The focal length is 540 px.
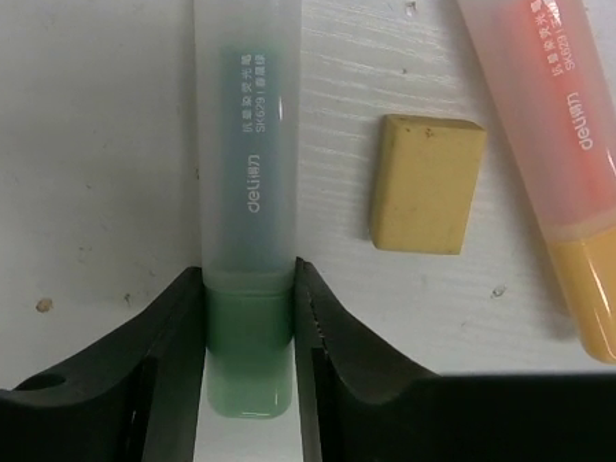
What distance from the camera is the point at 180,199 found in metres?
0.140

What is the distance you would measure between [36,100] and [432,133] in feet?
0.314

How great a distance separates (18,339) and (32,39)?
86mm

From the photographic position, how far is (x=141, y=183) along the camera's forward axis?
13.7 centimetres

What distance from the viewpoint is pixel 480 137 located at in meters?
0.129

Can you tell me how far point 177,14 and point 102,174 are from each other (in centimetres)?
4.5

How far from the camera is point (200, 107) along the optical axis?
0.123 metres

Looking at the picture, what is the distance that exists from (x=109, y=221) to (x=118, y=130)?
0.025m

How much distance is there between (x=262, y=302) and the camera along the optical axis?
0.135 metres

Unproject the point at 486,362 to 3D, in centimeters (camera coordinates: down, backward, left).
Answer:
(3.9, -16.7, -5.3)

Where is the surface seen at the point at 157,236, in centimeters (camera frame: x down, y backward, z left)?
(0.1, -14.3, 4.1)

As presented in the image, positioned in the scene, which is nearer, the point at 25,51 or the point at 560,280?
the point at 25,51

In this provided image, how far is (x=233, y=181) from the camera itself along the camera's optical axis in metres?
0.125

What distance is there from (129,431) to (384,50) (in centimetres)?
10.0

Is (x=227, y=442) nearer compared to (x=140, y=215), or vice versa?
(x=140, y=215)

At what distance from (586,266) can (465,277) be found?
1.18 inches

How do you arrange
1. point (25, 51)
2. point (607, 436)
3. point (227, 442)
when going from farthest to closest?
point (227, 442) → point (25, 51) → point (607, 436)

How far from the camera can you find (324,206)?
0.469 feet

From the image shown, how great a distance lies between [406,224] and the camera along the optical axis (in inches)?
5.32

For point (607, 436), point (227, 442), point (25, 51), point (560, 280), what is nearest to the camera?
point (607, 436)

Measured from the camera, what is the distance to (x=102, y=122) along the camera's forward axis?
0.427 ft

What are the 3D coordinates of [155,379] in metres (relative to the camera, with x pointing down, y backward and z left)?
(0.021, -0.078, 0.022)

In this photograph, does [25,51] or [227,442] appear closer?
[25,51]
